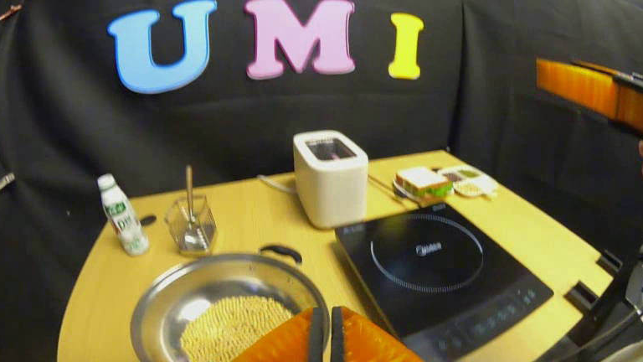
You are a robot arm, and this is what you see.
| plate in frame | yes |
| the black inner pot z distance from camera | not visible |
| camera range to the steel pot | 39.4 centimeters |
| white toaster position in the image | (331, 178) |
